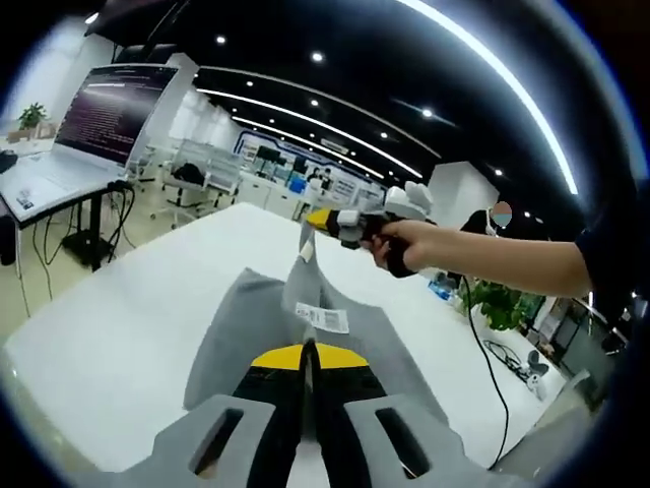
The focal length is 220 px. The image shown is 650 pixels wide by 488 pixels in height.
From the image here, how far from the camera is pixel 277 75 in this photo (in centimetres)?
315.5

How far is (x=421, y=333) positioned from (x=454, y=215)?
10.714 feet

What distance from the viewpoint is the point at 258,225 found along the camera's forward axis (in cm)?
83.1

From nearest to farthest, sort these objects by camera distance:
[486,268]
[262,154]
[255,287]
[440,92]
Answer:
[486,268]
[255,287]
[440,92]
[262,154]

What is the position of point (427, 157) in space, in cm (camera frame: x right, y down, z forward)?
(252.2, -209.2, 421.1)

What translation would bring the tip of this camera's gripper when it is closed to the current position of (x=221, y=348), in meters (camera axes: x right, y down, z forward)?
(-0.121, 0.079, 0.113)

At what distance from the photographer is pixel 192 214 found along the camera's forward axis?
261.3 centimetres

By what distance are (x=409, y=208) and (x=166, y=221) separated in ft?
8.801

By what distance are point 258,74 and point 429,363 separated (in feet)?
15.657

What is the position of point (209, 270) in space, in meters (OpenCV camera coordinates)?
(-0.214, 0.046, 0.388)

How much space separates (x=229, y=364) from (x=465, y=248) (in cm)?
31.5

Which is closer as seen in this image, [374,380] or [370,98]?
[374,380]

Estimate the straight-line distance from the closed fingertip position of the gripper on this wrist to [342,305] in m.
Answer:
0.390

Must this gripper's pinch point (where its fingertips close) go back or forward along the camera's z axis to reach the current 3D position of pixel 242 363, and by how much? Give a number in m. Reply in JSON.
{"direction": "forward", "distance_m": 0.106}

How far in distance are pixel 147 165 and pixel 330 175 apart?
431.0cm

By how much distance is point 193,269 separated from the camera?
1.185 ft

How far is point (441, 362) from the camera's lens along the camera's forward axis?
40.0cm

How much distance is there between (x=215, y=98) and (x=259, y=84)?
1.802 meters

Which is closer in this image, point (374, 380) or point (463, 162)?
point (374, 380)

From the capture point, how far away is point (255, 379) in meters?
0.073

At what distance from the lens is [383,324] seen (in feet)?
1.602

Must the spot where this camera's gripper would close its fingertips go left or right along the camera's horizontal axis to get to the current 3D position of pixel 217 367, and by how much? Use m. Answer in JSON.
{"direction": "left", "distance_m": 0.116}

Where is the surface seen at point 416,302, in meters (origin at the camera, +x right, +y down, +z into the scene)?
(0.390, 0.216, 0.769)

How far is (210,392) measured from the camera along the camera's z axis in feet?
0.554

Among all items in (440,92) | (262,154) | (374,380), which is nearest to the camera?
(374,380)

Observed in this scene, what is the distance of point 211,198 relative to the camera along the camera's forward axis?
323.7 centimetres

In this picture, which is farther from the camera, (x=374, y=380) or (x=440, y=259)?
(x=440, y=259)
